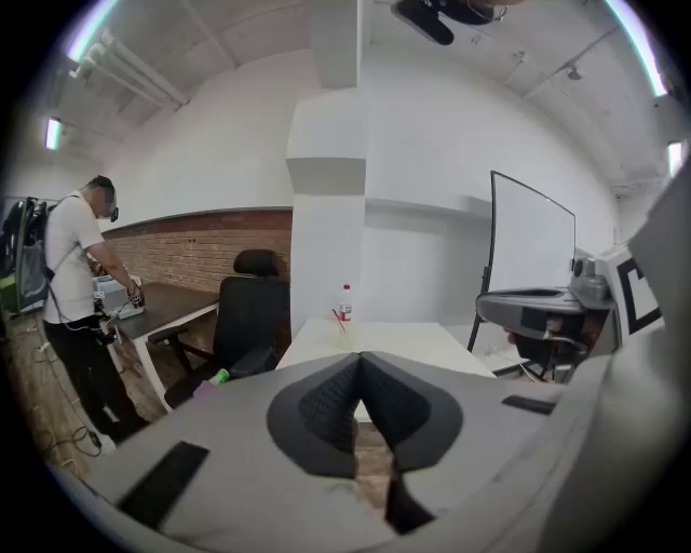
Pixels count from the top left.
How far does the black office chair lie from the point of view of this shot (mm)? roughly 900 millimetres
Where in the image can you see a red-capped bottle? (346, 304)
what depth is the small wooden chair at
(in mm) not in this picture
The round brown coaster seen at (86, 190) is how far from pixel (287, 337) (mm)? round brown coaster not visible
